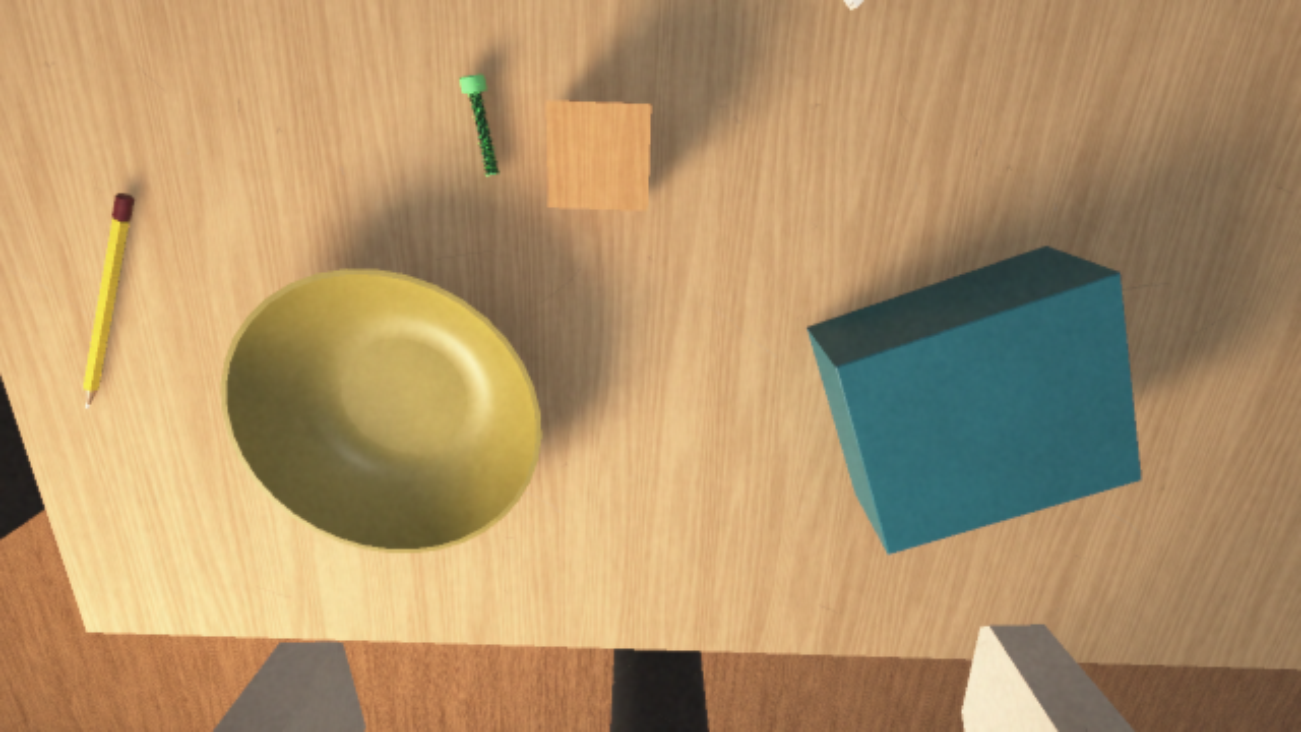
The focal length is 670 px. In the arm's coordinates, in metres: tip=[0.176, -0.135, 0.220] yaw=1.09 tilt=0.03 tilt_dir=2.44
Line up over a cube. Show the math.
Cube: at (598, 155)
Spot straight below the gripper: (646, 232)
Error right in the picture: about -0.021 m
Error up in the picture: about 0.044 m
Picture right, in the arm's axes = (cos(yaw), sin(yaw)) = (cos(1.09), sin(1.09)) = (0.462, 0.887)
Picture up, in the arm's axes = (-sin(yaw), cos(yaw)) = (-0.887, 0.462)
Move = error right * picture right + error up * picture up = -0.021 * (0.462, 0.887) + 0.044 * (-0.887, 0.462) = (-0.049, 0.002) m
Goal = tip + move = (0.176, -0.135) + (-0.049, 0.002) = (0.127, -0.133) m
Length of the move = sqrt((-0.049)^2 + 0.002^2) = 0.049 m
Already lined up (within 0.02 m)? 0.049 >= 0.02, so no
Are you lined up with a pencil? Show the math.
Pencil: at (108, 293)
Spot straight below the gripper: (646, 232)
Error right in the picture: about -0.298 m
Error up in the picture: about -0.023 m
Picture right, in the arm's axes = (cos(yaw), sin(yaw)) = (cos(1.09), sin(1.09)) = (0.462, 0.887)
Picture up, in the arm's axes = (-sin(yaw), cos(yaw)) = (-0.887, 0.462)
Move = error right * picture right + error up * picture up = -0.298 * (0.462, 0.887) + (-0.023) * (-0.887, 0.462) = (-0.117, -0.275) m
Goal = tip + move = (0.176, -0.135) + (-0.117, -0.275) = (0.059, -0.410) m
Length of the move = sqrt((-0.117)^2 + (-0.275)^2) = 0.299 m
Lined up (within 0.02 m)? 0.299 >= 0.02, so no
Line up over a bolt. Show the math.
Bolt: at (478, 112)
Spot straight below the gripper: (646, 232)
Error right in the picture: about -0.082 m
Error up in the picture: about 0.063 m
Picture right, in the arm's axes = (cos(yaw), sin(yaw)) = (cos(1.09), sin(1.09)) = (0.462, 0.887)
Picture up, in the arm's axes = (-sin(yaw), cos(yaw)) = (-0.887, 0.462)
Move = error right * picture right + error up * picture up = -0.082 * (0.462, 0.887) + 0.063 * (-0.887, 0.462) = (-0.094, -0.044) m
Goal = tip + move = (0.176, -0.135) + (-0.094, -0.044) = (0.082, -0.179) m
Length of the move = sqrt((-0.094)^2 + (-0.044)^2) = 0.104 m
Already lined up (within 0.02 m)? 0.104 >= 0.02, so no
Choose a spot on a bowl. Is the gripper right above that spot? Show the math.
Bowl: at (381, 411)
Spot straight below the gripper: (646, 232)
Error right in the picture: about -0.162 m
Error up in the picture: about -0.102 m
Picture right, in the arm's axes = (cos(yaw), sin(yaw)) = (cos(1.09), sin(1.09)) = (0.462, 0.887)
Picture up, in the arm's axes = (-sin(yaw), cos(yaw)) = (-0.887, 0.462)
Move = error right * picture right + error up * picture up = -0.162 * (0.462, 0.887) + (-0.102) * (-0.887, 0.462) = (0.016, -0.191) m
Goal = tip + move = (0.176, -0.135) + (0.016, -0.191) = (0.192, -0.326) m
Length of the move = sqrt(0.016^2 + (-0.191)^2) = 0.192 m
Lined up (within 0.02 m)? 0.192 >= 0.02, so no
